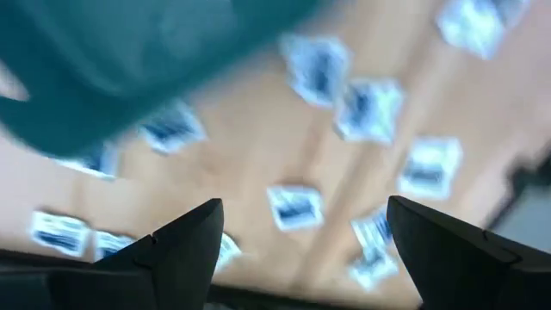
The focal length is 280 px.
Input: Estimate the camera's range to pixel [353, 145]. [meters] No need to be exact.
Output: 0.25
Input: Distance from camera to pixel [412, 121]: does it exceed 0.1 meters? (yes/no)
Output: Yes
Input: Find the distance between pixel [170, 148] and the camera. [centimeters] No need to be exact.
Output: 24
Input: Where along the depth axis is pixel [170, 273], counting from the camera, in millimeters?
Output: 65
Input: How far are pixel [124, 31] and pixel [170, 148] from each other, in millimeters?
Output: 95
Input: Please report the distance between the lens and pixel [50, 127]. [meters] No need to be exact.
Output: 0.16
